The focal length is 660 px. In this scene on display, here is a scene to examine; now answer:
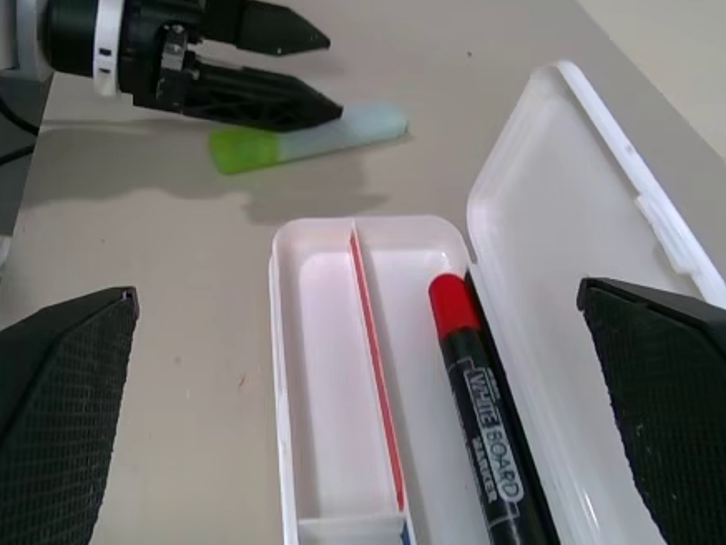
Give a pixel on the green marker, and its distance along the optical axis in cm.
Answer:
[314, 138], 36.5 cm

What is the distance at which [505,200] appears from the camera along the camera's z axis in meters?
0.291

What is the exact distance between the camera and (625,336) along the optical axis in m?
0.094

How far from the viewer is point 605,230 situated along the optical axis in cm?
22.1

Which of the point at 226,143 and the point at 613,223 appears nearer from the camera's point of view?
the point at 613,223

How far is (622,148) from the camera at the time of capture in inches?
8.05

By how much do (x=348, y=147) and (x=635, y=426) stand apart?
296 millimetres

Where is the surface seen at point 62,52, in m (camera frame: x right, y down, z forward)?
(-0.144, -0.105, 0.298)

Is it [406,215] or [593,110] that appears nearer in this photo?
[593,110]

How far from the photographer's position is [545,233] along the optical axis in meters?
0.258

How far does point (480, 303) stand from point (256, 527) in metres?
0.130

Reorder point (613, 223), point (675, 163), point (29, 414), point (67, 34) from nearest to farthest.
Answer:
1. point (29, 414)
2. point (613, 223)
3. point (67, 34)
4. point (675, 163)

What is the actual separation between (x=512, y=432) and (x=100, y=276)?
192mm

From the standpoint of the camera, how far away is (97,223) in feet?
1.041

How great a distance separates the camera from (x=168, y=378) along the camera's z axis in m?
0.263

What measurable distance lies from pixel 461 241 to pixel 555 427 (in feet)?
0.313

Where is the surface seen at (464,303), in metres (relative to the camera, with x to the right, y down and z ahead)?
(0.042, 0.013, 0.279)

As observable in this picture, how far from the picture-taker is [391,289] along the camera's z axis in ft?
0.970
